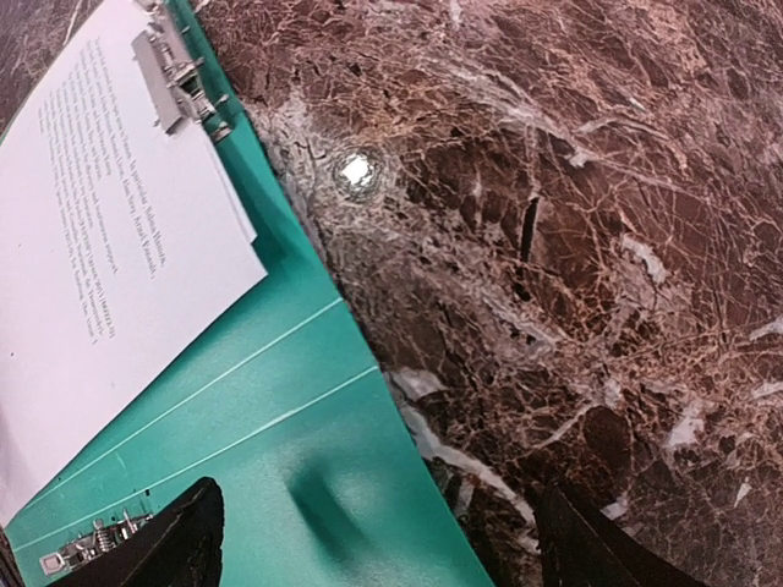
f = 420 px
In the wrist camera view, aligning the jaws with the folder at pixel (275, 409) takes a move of 0.031 meters left and 0.008 meters up.
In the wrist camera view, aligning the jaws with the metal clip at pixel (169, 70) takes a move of 0.084 meters left and 0.109 meters up.
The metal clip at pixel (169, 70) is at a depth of 0.135 meters.
